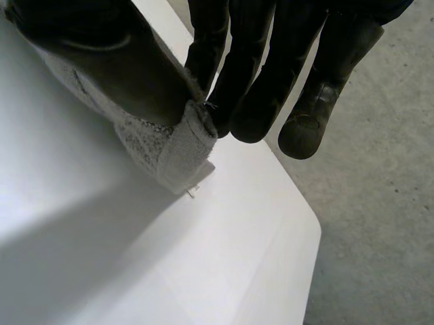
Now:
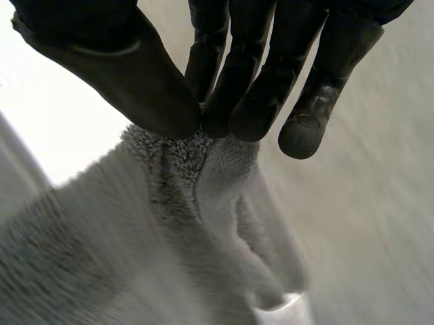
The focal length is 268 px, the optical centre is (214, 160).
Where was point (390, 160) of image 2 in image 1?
[409, 115]
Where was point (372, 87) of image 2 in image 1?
[401, 49]
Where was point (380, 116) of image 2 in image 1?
[404, 76]
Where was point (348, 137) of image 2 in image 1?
[373, 94]
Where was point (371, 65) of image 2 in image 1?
[402, 28]
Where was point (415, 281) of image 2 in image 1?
[418, 217]
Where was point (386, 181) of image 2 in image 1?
[403, 134]
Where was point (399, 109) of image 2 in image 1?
[423, 70]
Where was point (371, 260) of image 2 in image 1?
[382, 199]
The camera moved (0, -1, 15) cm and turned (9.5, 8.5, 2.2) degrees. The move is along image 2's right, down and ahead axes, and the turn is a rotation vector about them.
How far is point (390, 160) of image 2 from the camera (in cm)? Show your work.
Same point in image 1: (409, 115)
Lens distortion: small
Corrected for the turn = (409, 115) rotated by (-9.5, -8.5, -2.2) degrees = (351, 156)
Shift in x = 351 - 390 = -39 px
Pixels from centre = 351 - 214 = 137 px
Depth = (focal length * move right - pixels from centre * move ahead) / shift = (268 * 0 - 137 * 15) / (-39) = (0 - 2055) / (-39) = -2055 / (-39) = 52.7 cm
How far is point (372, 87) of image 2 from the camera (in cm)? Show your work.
Same point in image 1: (401, 49)
Lens distortion: small
Corrected for the turn = (401, 49) rotated by (-9.5, -8.5, -2.2) degrees = (337, 99)
Shift in x = 337 - 372 = -35 px
Pixels from centre = 337 - 214 = 123 px
Depth = (focal length * move right - pixels from centre * move ahead) / shift = (268 * 0 - 123 * 15) / (-35) = (0 - 1845) / (-35) = -1845 / (-35) = 52.7 cm
